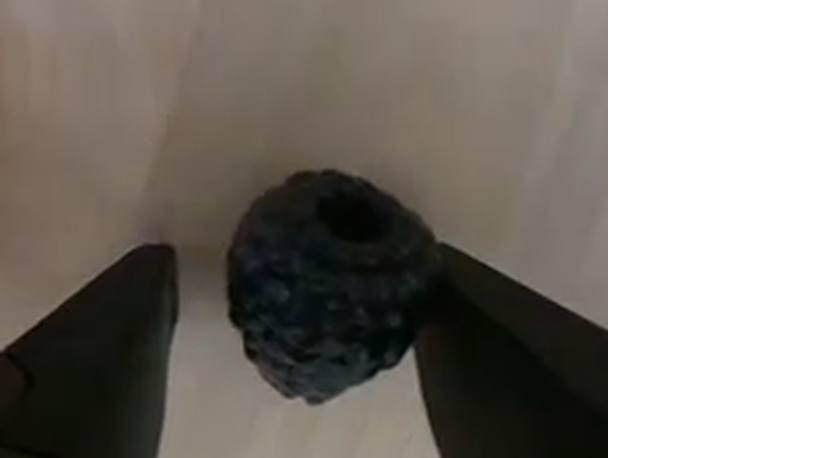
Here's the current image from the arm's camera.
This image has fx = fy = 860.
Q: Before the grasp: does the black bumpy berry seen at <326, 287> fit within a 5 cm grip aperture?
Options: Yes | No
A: Yes
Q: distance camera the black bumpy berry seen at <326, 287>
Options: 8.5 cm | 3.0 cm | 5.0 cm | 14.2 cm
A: 8.5 cm
